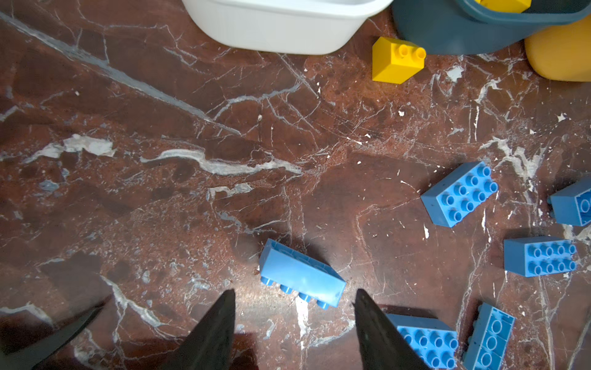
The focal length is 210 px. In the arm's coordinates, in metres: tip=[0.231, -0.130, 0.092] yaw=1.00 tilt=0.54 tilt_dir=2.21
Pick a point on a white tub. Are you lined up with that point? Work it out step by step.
White tub: at (282, 26)
Where the gripper would land: (276, 263)
Offset right in the image ≈ 0.001 m
Offset up in the image ≈ 0.148 m
Image right, in the arm's axes = (cos(yaw), sin(yaw)) = (cos(1.00), sin(1.00)) = (0.540, 0.841)
Image up, in the arm's axes = (-sin(yaw), cos(yaw)) = (-0.841, 0.540)
Move = offset right · image right + offset up · image up = 0.001 · (0.540, 0.841) + 0.148 · (-0.841, 0.540) = (-0.124, 0.081) m
Goal = tip + move = (0.231, -0.130) + (-0.124, 0.081) = (0.107, -0.049) m
Length of the move = √((-0.124)² + 0.081²) = 0.148 m
Lined up (within 0.02 m)? 0.148 ≥ 0.02, so no
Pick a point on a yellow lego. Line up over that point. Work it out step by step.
Yellow lego: at (397, 58)
Where the gripper would land: (276, 263)
Offset right in the image ≈ 0.101 m
Offset up in the image ≈ 0.150 m
Image right, in the arm's axes = (cos(yaw), sin(yaw)) = (cos(1.00), sin(1.00)) = (0.540, 0.841)
Image up, in the arm's axes = (-sin(yaw), cos(yaw)) = (-0.841, 0.540)
Move = offset right · image right + offset up · image up = 0.101 · (0.540, 0.841) + 0.150 · (-0.841, 0.540) = (-0.072, 0.166) m
Goal = tip + move = (0.231, -0.130) + (-0.072, 0.166) = (0.159, 0.036) m
Length of the move = √((-0.072)² + 0.166²) = 0.181 m
Lined up before moving (within 0.02 m)? 0.181 ≥ 0.02, so no
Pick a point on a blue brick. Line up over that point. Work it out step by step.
Blue brick: at (466, 187)
Where the gripper would land: (276, 263)
Offset right in the image ≈ 0.182 m
Offset up in the image ≈ 0.052 m
Image right, in the arm's axes = (cos(yaw), sin(yaw)) = (cos(1.00), sin(1.00)) = (0.540, 0.841)
Image up, in the arm's axes = (-sin(yaw), cos(yaw)) = (-0.841, 0.540)
Move = offset right · image right + offset up · image up = 0.182 · (0.540, 0.841) + 0.052 · (-0.841, 0.540) = (0.055, 0.181) m
Goal = tip + move = (0.231, -0.130) + (0.055, 0.181) = (0.286, 0.051) m
Length of the move = √(0.055² + 0.181²) = 0.189 m
Lined up before moving (within 0.02 m)? 0.189 ≥ 0.02, so no
